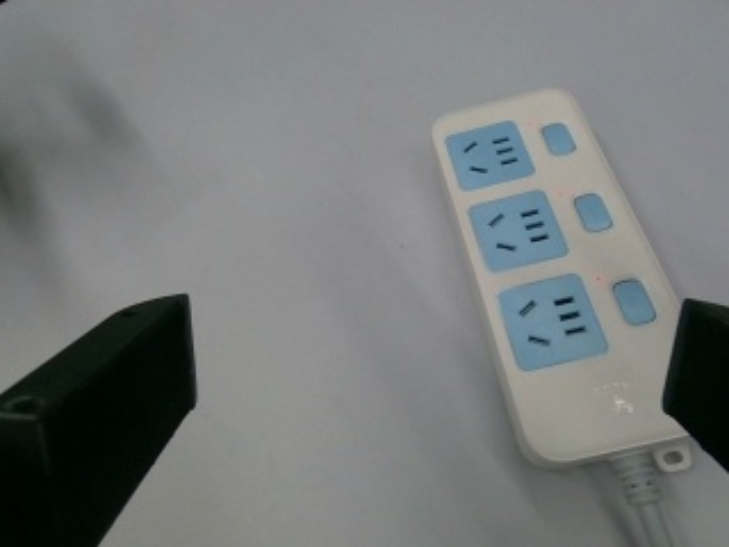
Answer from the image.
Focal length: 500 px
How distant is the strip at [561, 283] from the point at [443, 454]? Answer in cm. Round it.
8

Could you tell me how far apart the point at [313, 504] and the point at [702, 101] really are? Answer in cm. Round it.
27

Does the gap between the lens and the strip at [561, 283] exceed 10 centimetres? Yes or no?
Yes.

